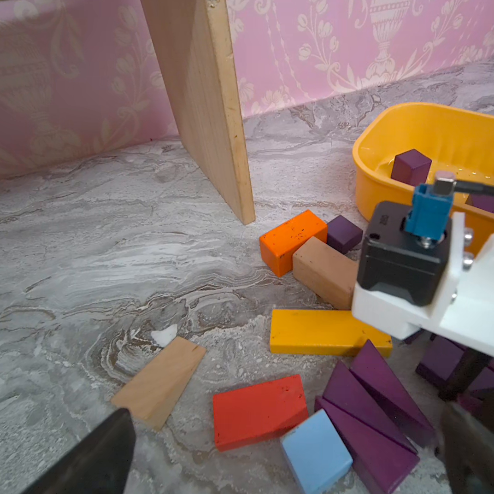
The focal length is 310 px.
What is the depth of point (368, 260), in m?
0.123
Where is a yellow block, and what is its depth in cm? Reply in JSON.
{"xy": [307, 332], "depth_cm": 23.5}
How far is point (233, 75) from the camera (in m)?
0.236
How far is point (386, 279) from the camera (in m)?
0.123
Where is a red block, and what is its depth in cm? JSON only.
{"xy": [261, 411], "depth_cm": 20.0}
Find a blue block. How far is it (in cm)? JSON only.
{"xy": [313, 447], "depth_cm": 17.3}
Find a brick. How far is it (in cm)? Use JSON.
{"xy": [283, 240], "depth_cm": 27.9}
